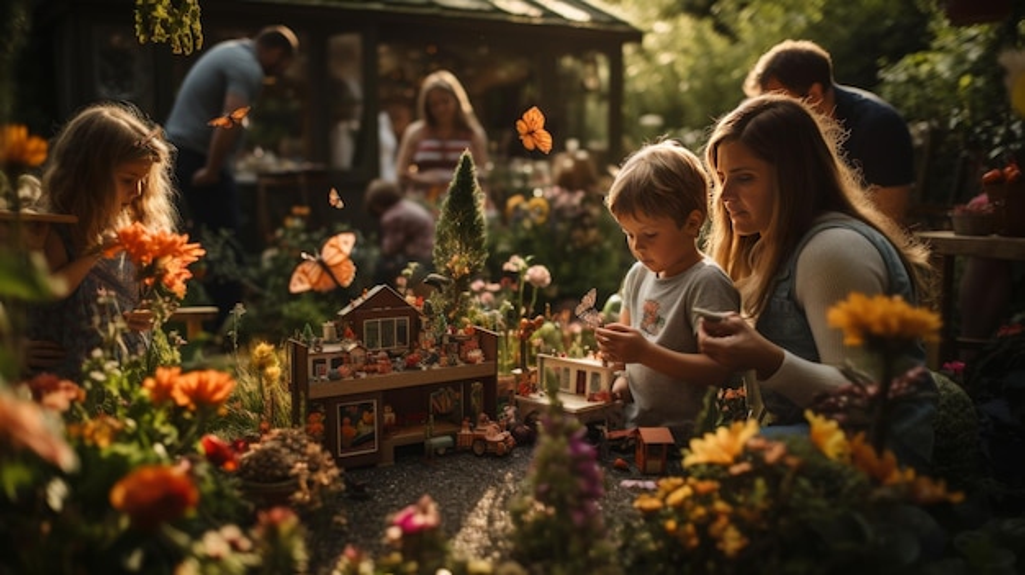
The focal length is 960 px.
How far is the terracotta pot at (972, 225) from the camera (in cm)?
455.7
